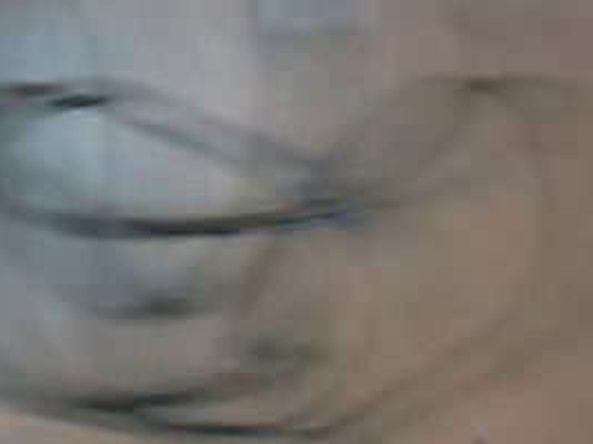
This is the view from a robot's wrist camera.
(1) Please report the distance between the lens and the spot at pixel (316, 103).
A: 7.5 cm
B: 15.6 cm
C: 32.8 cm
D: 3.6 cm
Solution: C
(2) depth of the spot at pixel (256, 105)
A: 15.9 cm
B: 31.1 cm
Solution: B
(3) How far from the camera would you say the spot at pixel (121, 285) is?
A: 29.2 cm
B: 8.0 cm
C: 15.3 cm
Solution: A
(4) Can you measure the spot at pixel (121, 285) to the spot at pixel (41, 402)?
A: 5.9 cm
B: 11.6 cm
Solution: A
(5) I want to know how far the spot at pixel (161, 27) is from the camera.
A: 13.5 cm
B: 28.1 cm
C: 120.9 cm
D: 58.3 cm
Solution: B
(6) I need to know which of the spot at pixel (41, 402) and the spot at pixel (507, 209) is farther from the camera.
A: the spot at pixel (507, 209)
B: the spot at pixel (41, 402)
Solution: A
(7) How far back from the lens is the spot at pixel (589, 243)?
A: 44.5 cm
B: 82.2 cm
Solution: A
